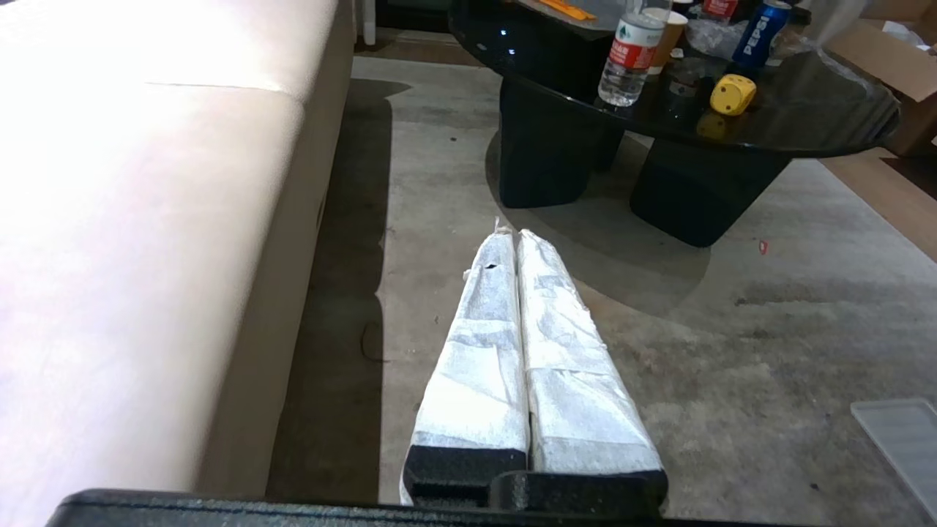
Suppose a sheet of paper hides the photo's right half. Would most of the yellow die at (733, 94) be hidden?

yes

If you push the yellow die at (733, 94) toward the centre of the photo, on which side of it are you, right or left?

right

